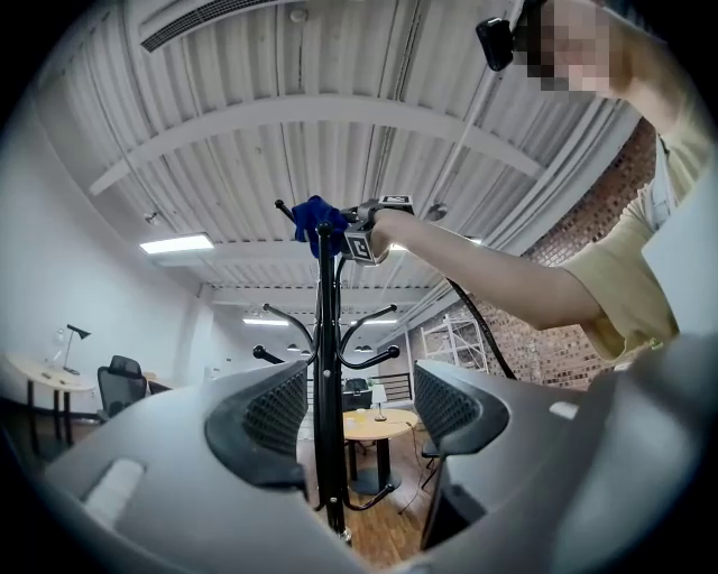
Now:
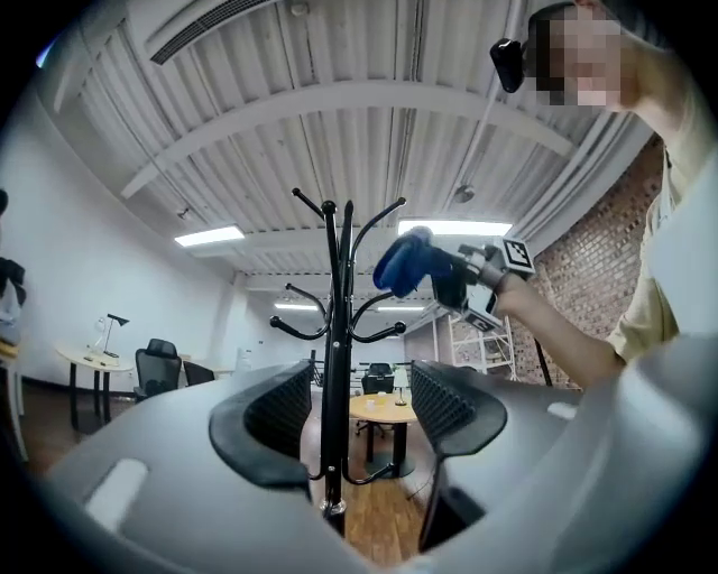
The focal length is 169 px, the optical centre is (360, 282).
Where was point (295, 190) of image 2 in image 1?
[278, 201]
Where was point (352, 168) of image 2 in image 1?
[329, 182]
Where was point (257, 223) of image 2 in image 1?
[227, 233]
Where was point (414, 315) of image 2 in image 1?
[387, 328]
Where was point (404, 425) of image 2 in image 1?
[386, 441]
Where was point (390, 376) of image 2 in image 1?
[367, 391]
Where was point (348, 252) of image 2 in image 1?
[332, 273]
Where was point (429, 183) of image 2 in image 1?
hidden
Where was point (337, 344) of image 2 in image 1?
[326, 373]
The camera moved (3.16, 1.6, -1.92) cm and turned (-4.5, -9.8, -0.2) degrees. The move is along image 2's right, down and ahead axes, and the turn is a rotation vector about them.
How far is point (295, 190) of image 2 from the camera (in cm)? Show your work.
In image 1: (278, 201)
Lens distortion: too large to triangulate
Depth by eye: about 36.1 cm
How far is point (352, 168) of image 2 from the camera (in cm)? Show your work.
In image 1: (329, 182)
Lens distortion: too large to triangulate
Depth by eye: about 148.2 cm
